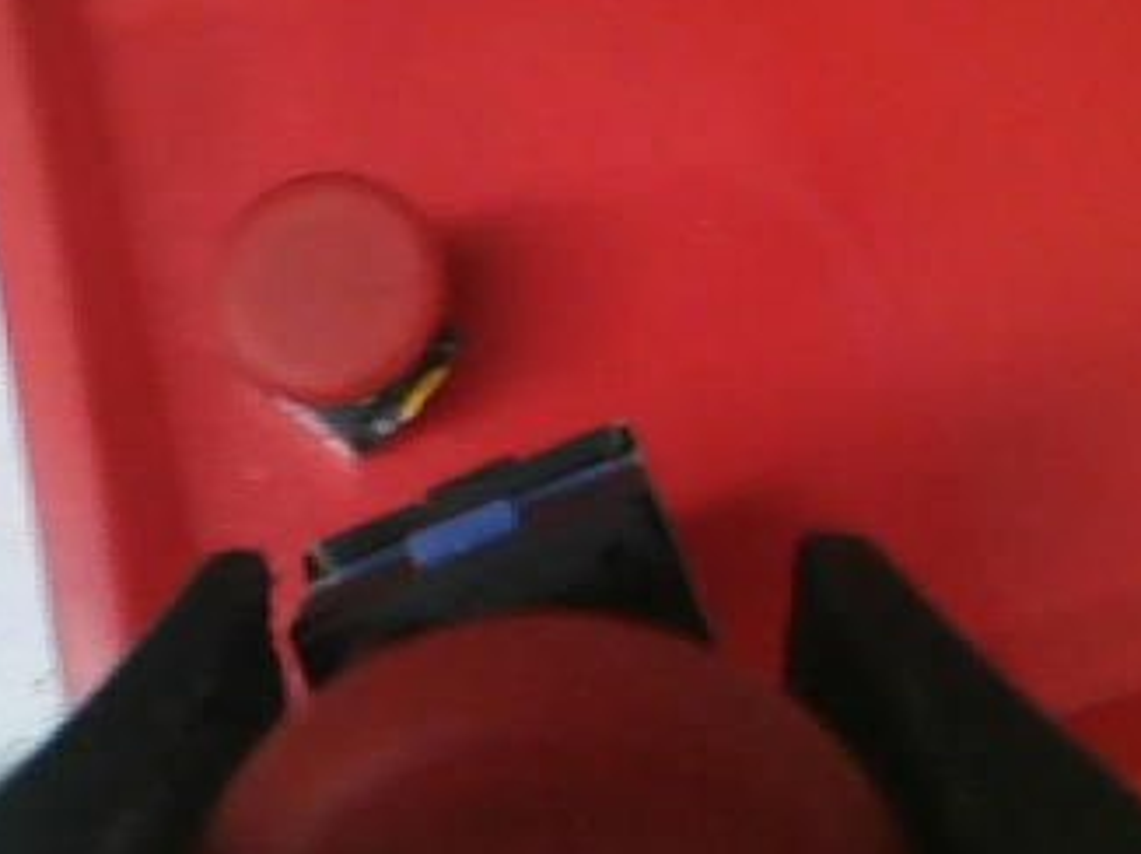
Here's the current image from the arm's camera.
For the red button located at <334, 274>, the width is 37 millimeters.
